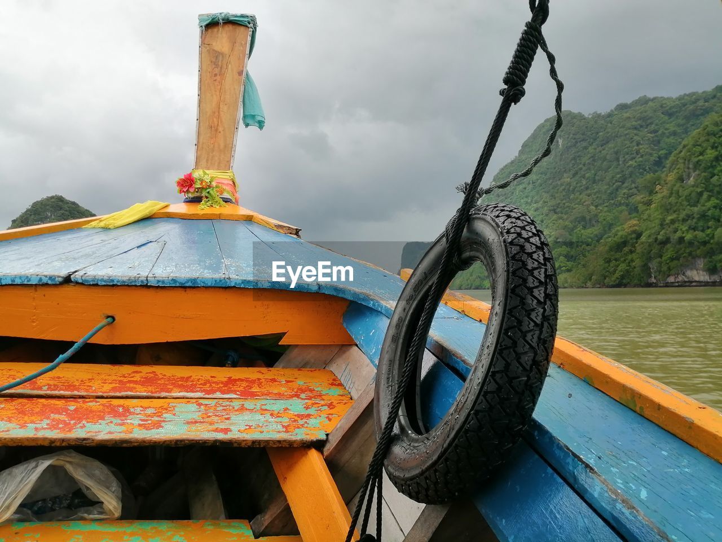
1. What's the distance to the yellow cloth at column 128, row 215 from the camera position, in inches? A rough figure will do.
82 in
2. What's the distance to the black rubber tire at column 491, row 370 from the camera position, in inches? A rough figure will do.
27 in
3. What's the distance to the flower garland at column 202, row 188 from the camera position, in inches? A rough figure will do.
95 in
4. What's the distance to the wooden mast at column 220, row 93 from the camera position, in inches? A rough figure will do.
107 in
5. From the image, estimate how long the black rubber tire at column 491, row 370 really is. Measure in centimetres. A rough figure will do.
41 cm
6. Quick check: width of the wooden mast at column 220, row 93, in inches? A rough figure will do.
9 in
